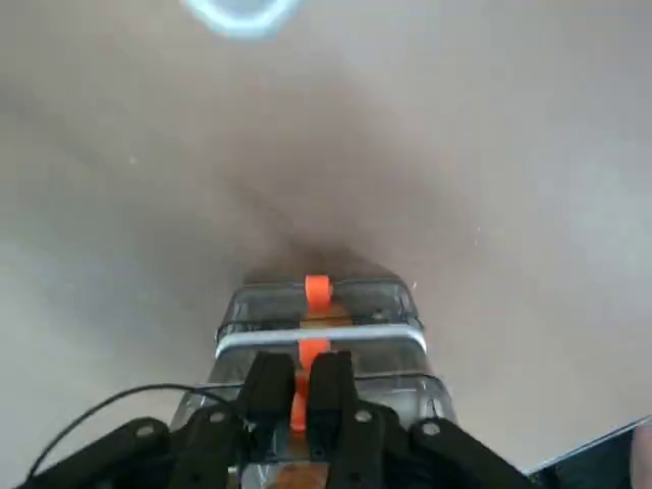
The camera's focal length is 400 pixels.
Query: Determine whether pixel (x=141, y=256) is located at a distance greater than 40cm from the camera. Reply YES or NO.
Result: NO
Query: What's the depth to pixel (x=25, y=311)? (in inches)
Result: 11.8in
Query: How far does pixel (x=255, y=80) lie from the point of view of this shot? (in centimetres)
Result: 21.9cm
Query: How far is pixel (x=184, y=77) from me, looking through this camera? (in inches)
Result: 8.6in
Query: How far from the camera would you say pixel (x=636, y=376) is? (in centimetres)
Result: 33.0cm
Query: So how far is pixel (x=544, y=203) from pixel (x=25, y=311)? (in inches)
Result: 15.1in
